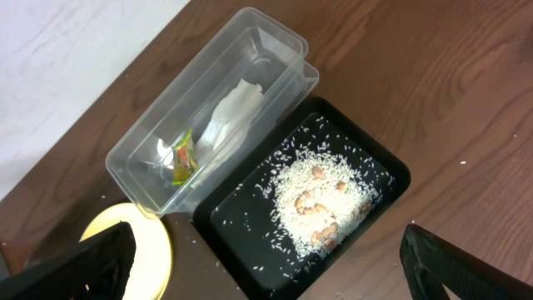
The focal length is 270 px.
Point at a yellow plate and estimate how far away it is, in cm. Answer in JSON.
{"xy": [152, 261], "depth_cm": 43.7}
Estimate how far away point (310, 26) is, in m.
0.488
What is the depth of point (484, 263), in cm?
6.7
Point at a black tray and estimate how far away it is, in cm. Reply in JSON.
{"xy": [236, 204], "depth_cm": 42.9}
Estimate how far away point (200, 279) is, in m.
0.412
